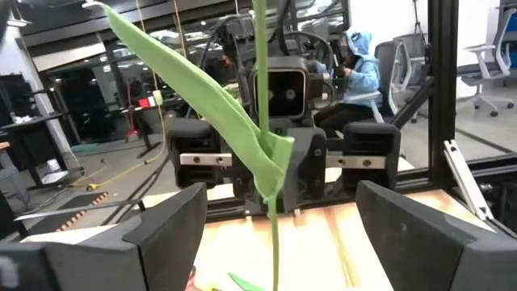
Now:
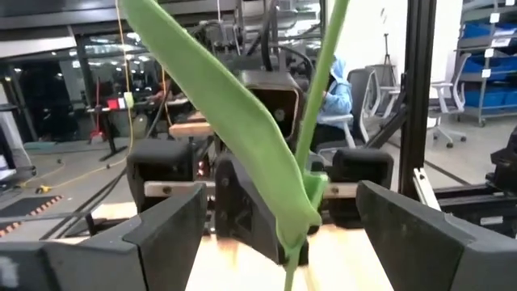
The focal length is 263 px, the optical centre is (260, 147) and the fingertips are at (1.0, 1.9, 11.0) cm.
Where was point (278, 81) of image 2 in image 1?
[288, 64]
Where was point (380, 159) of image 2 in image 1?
[386, 131]
